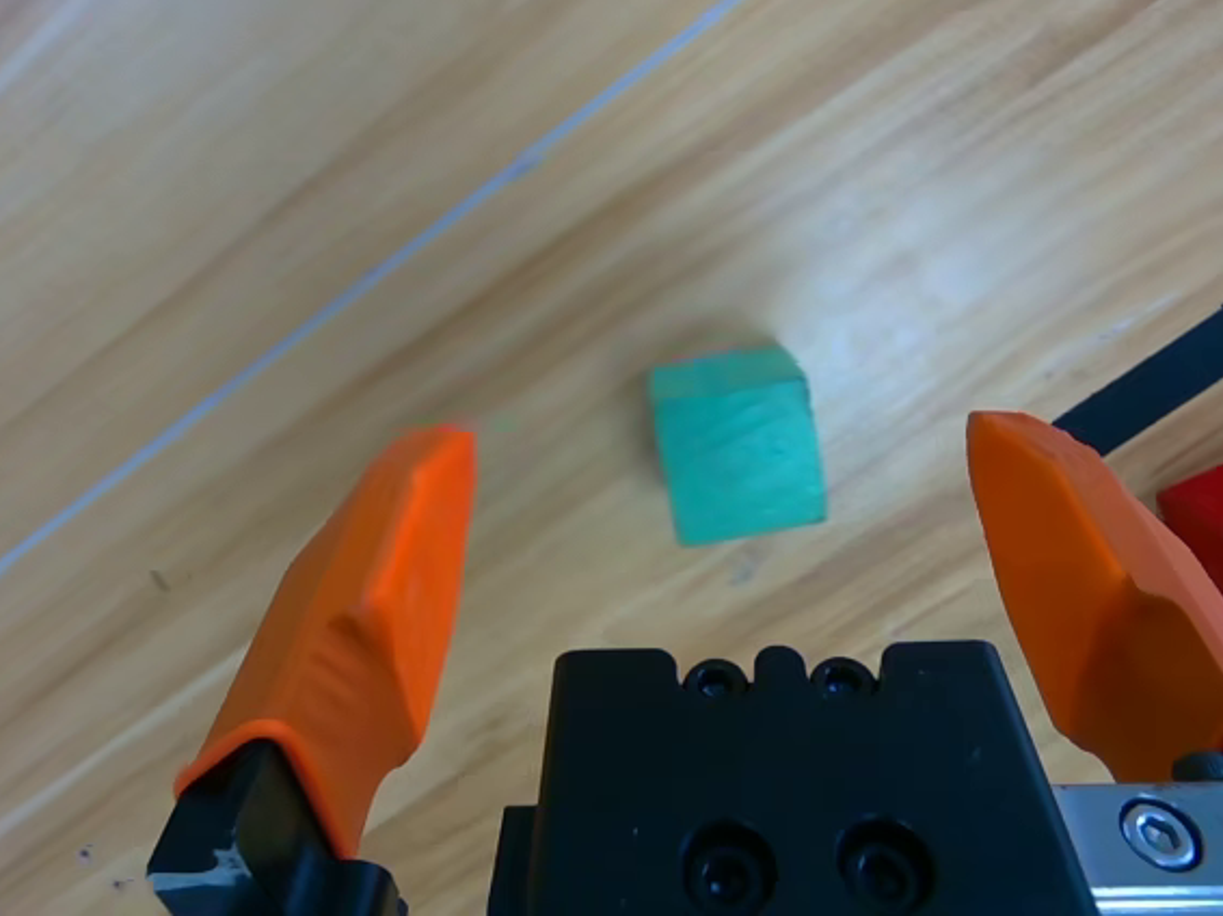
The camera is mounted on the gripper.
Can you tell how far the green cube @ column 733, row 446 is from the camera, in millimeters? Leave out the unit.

216

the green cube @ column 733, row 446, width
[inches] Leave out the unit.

1.6

